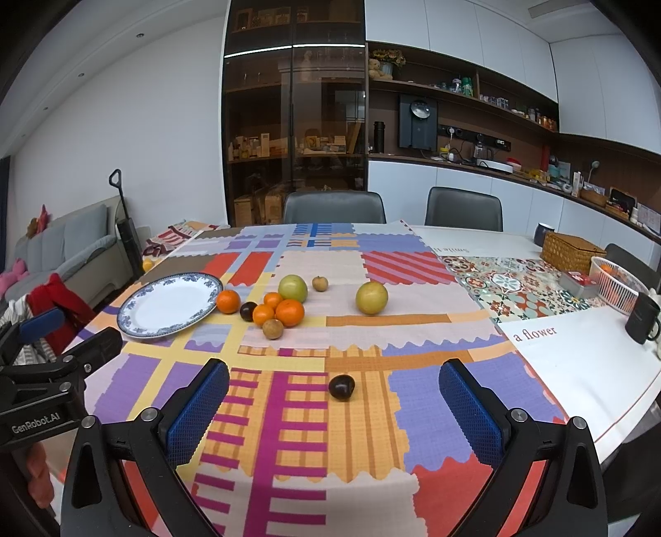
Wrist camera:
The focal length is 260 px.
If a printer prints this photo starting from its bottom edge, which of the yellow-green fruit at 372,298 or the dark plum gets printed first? the dark plum
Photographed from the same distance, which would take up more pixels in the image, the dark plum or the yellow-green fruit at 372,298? the yellow-green fruit
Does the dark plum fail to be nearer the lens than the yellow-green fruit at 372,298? no
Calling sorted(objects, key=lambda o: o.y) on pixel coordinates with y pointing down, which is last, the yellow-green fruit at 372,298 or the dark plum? the dark plum
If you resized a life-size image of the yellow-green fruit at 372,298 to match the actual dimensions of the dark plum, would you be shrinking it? yes
